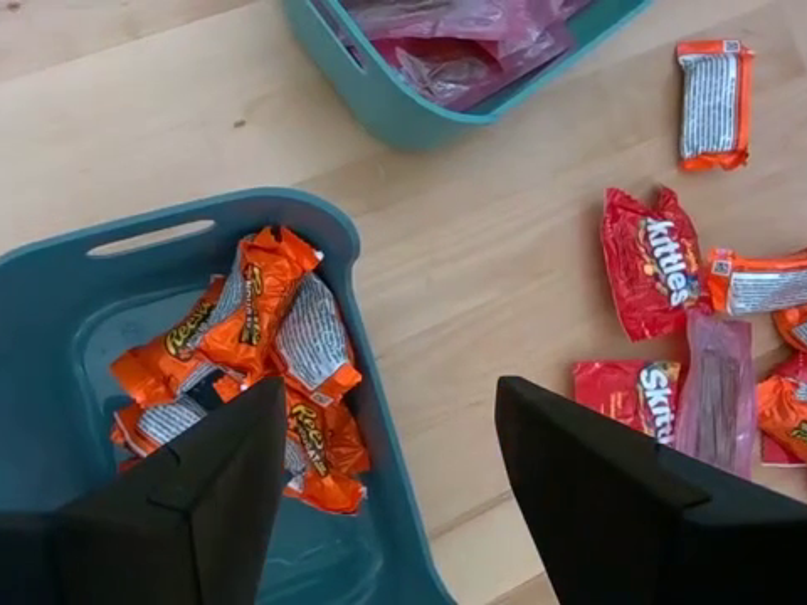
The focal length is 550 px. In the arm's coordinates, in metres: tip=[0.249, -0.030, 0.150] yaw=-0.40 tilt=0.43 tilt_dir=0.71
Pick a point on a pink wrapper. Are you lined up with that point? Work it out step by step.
Pink wrapper: pixel (717, 404)
Where the gripper would land: (311, 365)
Error right in the picture ≈ 0.230 m
Error up in the picture ≈ -0.027 m
Picture right, in the arm's axes = (cos(yaw), sin(yaw)) = (cos(-0.40), sin(-0.40)) = (0.921, -0.389)
Picture up, in the arm's axes = (-sin(yaw), cos(yaw)) = (0.389, 0.921)
Move = error right × picture right + error up × picture up = 0.230 × (0.921, -0.389) + (-0.027) × (0.389, 0.921) = (0.201, -0.114) m
New position = tip + move = (0.249, -0.030) + (0.201, -0.114) = (0.450, -0.144) m
Length of the move = √(0.201² + (-0.114)²) = 0.231 m
Lined up (within 0.02 m)? 0.231 ≥ 0.02, so no
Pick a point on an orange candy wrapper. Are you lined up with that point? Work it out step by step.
Orange candy wrapper: pixel (802, 426)
Where the gripper would land: (311, 365)
Error right in the picture ≈ 0.270 m
Error up in the picture ≈ -0.038 m
Picture right, in the arm's axes = (cos(yaw), sin(yaw)) = (cos(-0.40), sin(-0.40)) = (0.921, -0.389)
Picture up, in the arm's axes = (-sin(yaw), cos(yaw)) = (0.389, 0.921)
Move = error right × picture right + error up × picture up = 0.270 × (0.921, -0.389) + (-0.038) × (0.389, 0.921) = (0.234, -0.140) m
New position = tip + move = (0.249, -0.030) + (0.234, -0.140) = (0.483, -0.170) m
Length of the move = √(0.234² + (-0.140)²) = 0.273 m
Lined up (within 0.02 m)? 0.273 ≥ 0.02, so no
